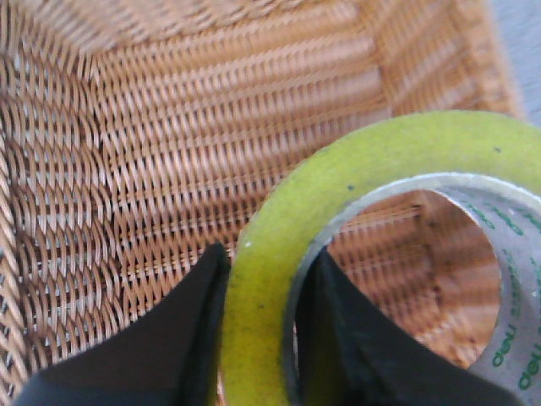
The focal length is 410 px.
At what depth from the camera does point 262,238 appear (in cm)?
10.2

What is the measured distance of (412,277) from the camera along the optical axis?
0.227m

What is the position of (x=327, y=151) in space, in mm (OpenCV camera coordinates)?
(14, -8, 103)

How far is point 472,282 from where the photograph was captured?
0.678ft

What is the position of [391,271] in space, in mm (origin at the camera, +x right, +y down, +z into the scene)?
(66, 48, 228)

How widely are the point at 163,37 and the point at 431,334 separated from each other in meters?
0.230

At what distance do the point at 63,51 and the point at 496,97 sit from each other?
0.229 m

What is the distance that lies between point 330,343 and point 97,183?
195 mm

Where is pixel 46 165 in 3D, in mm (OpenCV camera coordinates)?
(-115, -10, 213)

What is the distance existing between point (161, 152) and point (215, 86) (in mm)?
51

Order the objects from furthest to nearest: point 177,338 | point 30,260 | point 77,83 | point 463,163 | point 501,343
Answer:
point 77,83 → point 30,260 → point 501,343 → point 463,163 → point 177,338

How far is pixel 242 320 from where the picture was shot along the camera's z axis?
102mm

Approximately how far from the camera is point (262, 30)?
0.838 feet

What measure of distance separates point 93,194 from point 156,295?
0.220 ft

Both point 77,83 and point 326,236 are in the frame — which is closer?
point 326,236

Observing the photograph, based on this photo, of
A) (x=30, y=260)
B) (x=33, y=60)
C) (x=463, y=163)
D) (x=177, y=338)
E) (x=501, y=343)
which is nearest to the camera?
(x=177, y=338)

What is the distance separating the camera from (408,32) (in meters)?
0.222

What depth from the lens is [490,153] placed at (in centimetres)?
9.9

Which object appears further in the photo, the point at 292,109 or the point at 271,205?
the point at 292,109

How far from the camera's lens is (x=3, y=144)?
19.5cm

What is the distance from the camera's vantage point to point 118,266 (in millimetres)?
236

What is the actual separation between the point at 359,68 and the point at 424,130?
0.161 m

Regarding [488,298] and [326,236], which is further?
[488,298]
